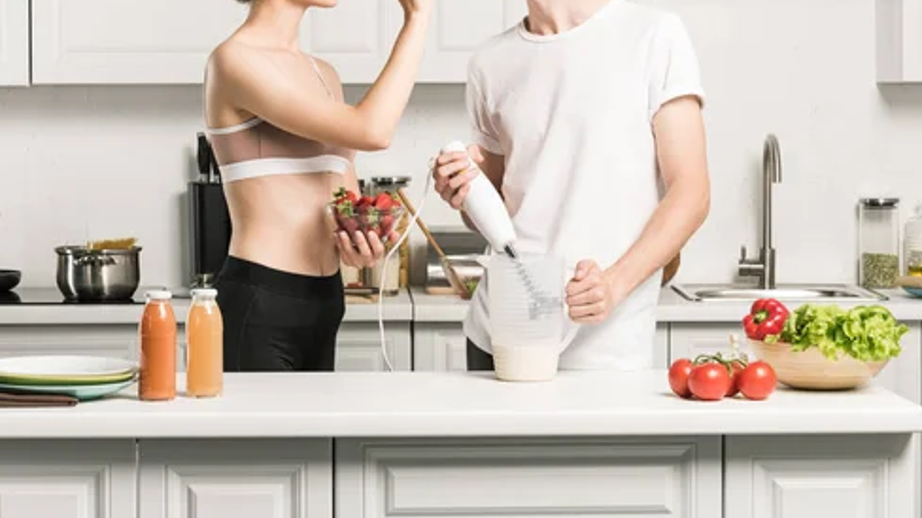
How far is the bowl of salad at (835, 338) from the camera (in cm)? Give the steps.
Opposite edges: (742, 322), (907, 332)
Physical size: about 26.3 cm
Size in the image = sqrt((907 - 742)^2 + (332 - 322)^2) = 165 px
Focal length: about 1560 px
Distance = focal length * physical size / size in the image = 1560 * 26.3 / 165 = 248.7 cm
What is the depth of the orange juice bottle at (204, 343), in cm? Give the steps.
Opposite edges: (204, 288), (204, 398)
Physical size: about 17.2 cm
Size in the image = 398 - 288 = 110 px
Distance = focal length * physical size / size in the image = 1560 * 17.2 / 110 = 243.9 cm
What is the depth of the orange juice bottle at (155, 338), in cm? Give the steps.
Opposite edges: (159, 289), (157, 400)
Physical size: about 17.2 cm
Size in the image = sqrt((159 - 157)^2 + (400 - 289)^2) = 111 px
Distance = focal length * physical size / size in the image = 1560 * 17.2 / 111 = 241.7 cm
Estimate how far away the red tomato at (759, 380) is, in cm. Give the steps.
Opposite edges: (735, 380), (777, 380)
Physical size: about 6.5 cm
Size in the image = 777 - 735 = 42 px
Distance = focal length * physical size / size in the image = 1560 * 6.5 / 42 = 241.4 cm
